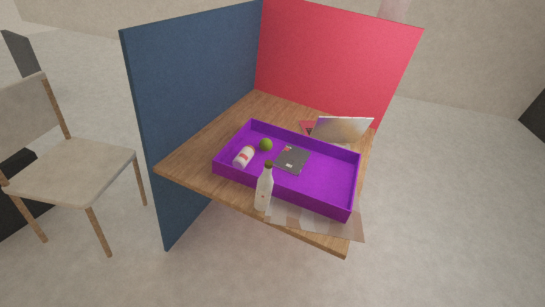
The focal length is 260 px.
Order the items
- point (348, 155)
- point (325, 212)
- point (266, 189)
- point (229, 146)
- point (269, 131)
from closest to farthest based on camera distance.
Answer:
point (266, 189) < point (325, 212) < point (229, 146) < point (348, 155) < point (269, 131)

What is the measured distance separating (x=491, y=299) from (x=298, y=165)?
1514 millimetres

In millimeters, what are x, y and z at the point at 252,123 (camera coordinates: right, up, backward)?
(-111, 160, -1428)

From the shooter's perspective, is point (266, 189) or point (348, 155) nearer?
point (266, 189)

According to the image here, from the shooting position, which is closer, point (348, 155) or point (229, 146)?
point (229, 146)

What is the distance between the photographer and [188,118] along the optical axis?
1251 mm

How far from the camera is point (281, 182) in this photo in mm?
1170

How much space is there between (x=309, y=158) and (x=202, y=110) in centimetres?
59.7

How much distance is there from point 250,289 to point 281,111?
1054mm

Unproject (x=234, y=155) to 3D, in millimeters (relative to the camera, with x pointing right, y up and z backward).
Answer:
(-183, -10, -1265)

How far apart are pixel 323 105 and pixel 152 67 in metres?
1.093

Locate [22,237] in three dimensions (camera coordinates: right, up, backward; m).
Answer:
(-1.414, -0.477, -1.490)

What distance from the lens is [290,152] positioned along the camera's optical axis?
52.08 inches

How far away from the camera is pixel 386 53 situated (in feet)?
4.631

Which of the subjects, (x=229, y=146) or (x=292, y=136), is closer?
(x=229, y=146)

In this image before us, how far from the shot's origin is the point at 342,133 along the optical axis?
1423 mm

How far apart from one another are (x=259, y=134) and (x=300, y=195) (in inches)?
19.97

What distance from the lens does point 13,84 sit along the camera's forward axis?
115.1 centimetres

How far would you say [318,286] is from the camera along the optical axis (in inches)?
59.68

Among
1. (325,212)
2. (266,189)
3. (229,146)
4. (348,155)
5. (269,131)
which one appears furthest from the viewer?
(269,131)

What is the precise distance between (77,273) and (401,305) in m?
1.784

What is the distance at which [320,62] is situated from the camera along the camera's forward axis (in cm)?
157.5

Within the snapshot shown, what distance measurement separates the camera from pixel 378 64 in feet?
4.776
